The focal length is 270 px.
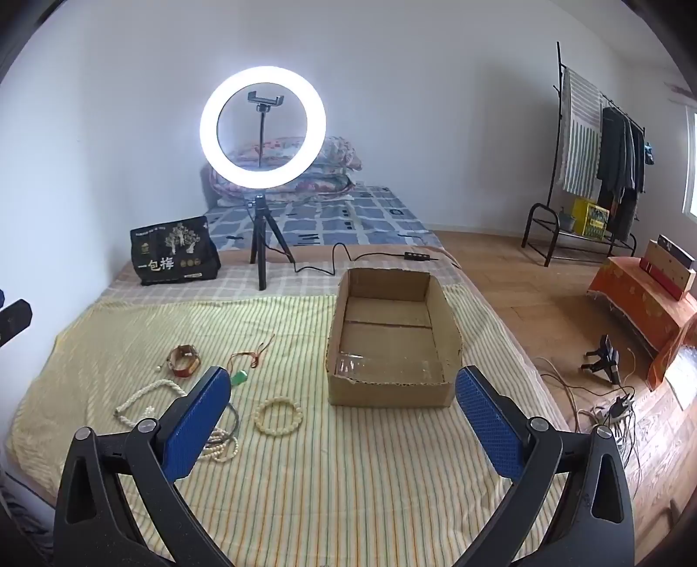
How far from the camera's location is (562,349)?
0.805 m

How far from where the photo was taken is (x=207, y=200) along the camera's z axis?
119.7cm

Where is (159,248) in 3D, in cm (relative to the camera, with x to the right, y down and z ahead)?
(-44.6, -10.2, 53.7)

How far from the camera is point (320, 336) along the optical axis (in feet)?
1.417

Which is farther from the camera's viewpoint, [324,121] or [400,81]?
[400,81]

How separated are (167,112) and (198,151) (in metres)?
0.330

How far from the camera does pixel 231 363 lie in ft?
1.204

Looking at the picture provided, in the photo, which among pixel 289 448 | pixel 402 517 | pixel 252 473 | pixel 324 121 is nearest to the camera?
pixel 402 517

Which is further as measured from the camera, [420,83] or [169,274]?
[420,83]

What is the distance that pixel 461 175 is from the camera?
1643 millimetres

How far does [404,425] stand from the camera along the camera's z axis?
0.963 ft

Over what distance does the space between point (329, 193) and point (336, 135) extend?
1.858 ft

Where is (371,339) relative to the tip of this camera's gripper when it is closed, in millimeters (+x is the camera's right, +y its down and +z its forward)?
(44, 41, 291)

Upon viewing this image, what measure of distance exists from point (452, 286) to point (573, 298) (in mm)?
1218

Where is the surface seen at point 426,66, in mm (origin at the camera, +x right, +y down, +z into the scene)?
(539, -1444, 1216)

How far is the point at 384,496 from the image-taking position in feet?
0.712

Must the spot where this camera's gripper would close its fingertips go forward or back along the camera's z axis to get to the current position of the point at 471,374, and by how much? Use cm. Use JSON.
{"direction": "back", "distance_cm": 3.6}

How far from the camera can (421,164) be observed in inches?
63.36

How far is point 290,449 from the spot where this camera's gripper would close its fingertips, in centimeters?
21.0

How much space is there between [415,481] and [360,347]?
218mm

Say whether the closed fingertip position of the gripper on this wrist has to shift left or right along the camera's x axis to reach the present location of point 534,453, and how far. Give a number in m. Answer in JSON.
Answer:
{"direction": "right", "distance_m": 0.050}

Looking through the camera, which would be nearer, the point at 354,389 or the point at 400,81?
the point at 354,389

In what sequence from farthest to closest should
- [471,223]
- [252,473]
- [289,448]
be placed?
[471,223] > [289,448] > [252,473]

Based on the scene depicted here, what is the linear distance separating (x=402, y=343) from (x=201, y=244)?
0.488 metres

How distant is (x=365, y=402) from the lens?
12.08 inches

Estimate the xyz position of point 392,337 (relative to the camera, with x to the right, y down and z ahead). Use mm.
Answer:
(79, 76, 423)

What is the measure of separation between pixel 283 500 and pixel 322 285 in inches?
16.83
